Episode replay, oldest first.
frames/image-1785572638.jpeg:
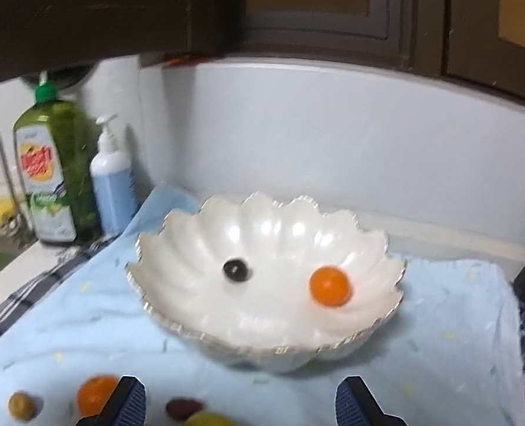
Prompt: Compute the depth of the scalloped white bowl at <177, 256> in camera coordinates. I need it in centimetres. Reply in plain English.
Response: Its depth is about 41.9 cm.

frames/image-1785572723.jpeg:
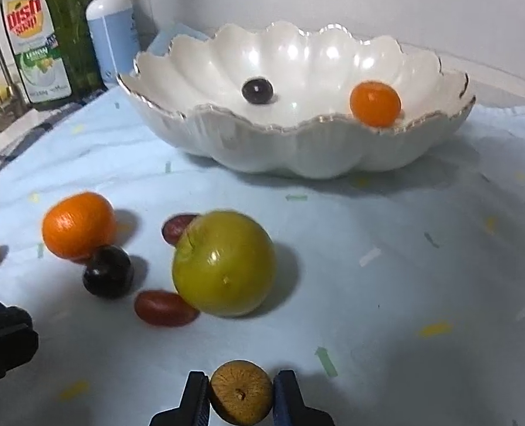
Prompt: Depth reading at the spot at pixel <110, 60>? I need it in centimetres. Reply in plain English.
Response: About 40.5 cm.

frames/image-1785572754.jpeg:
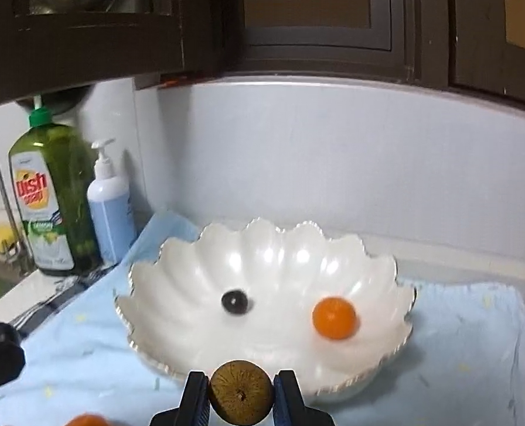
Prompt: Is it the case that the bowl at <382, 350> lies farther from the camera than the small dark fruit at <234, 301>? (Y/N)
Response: N

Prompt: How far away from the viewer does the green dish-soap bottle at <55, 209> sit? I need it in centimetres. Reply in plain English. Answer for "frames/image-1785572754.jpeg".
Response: 43.1 cm, roughly.

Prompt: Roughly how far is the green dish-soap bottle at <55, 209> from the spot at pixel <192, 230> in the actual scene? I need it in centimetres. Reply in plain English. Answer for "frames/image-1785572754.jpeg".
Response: 19.5 cm

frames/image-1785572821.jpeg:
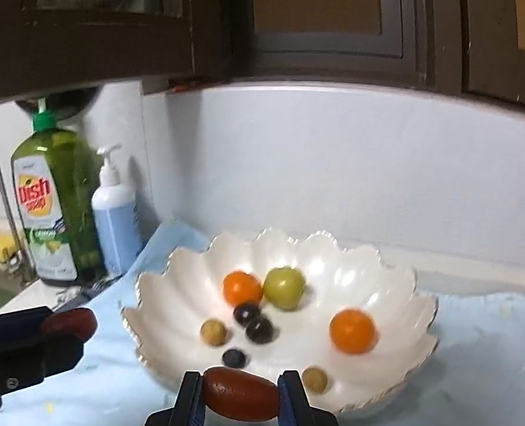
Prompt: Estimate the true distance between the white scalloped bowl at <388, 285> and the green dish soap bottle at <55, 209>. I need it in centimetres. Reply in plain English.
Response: Best guess: 41.2 cm.

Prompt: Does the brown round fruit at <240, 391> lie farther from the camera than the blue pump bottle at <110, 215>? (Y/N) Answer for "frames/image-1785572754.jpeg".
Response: N

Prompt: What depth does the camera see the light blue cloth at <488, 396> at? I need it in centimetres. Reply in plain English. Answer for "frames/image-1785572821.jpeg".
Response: It's 25.6 cm away.

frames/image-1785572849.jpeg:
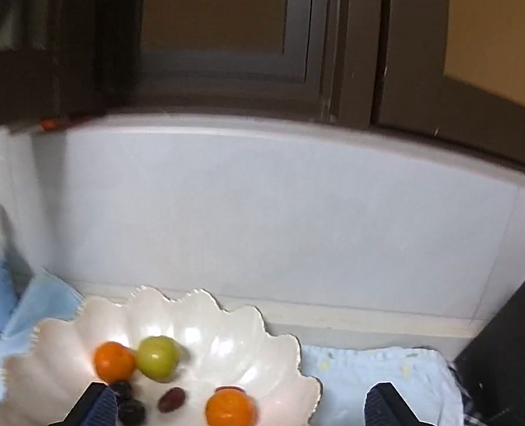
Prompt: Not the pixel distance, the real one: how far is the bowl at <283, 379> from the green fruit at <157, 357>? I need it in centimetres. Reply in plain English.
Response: About 12.3 cm apart.

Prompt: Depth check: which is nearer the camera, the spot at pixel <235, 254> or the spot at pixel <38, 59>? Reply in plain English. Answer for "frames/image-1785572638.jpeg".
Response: That would be the spot at pixel <38, 59>.

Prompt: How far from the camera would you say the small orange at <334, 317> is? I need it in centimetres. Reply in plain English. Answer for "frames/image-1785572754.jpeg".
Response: It's 33.2 cm away.

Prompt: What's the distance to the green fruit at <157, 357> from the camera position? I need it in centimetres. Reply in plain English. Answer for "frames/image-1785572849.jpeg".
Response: That's 31.5 cm.

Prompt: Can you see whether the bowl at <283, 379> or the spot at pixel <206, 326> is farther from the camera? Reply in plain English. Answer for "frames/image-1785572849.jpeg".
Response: The spot at pixel <206, 326>, by depth.

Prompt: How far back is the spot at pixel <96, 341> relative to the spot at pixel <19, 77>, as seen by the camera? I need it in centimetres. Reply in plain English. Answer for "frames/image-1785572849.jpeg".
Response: The spot at pixel <96, 341> is farther by 8.0 cm.

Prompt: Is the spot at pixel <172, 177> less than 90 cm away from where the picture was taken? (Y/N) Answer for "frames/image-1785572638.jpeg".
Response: Y

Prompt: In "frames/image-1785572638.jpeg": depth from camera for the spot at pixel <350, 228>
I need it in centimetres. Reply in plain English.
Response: 44.1 cm or so.

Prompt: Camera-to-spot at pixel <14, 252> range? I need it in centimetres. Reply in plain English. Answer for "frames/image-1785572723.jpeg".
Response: The spot at pixel <14, 252> sits about 20.5 cm away.

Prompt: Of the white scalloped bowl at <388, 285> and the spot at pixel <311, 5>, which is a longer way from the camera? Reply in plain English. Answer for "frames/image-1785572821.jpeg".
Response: Probably the spot at pixel <311, 5>.

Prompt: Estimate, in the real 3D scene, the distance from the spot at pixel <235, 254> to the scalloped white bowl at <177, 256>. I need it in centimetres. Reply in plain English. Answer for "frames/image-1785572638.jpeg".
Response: Close to 7.8 cm.

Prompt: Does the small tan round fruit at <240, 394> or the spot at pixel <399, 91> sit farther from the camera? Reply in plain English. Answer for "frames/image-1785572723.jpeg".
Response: I think the spot at pixel <399, 91>.

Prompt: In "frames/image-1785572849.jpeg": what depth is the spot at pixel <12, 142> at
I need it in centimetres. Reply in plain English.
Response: It's 34.1 cm away.

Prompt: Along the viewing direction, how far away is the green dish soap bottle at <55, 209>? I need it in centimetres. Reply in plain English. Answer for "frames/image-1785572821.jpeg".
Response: Approximately 41.2 cm.

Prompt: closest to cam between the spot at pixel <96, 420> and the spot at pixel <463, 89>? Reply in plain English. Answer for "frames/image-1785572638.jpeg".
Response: The spot at pixel <96, 420>.

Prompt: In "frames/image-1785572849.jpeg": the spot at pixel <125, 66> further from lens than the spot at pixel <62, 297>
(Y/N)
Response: Y

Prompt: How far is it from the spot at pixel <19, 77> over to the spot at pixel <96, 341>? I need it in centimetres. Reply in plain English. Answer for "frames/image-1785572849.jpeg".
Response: 28.0 cm or so.

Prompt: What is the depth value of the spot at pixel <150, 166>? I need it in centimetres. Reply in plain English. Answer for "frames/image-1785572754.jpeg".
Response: Estimated at 49.9 cm.

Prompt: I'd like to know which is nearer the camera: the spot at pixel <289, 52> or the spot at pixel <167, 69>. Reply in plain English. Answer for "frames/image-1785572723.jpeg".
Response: The closer one is the spot at pixel <167, 69>.

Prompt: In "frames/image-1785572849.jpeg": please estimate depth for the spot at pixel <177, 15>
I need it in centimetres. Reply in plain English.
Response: Looks like 43.9 cm.

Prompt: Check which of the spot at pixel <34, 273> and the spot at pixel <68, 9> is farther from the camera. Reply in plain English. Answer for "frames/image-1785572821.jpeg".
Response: It's the spot at pixel <34, 273>.

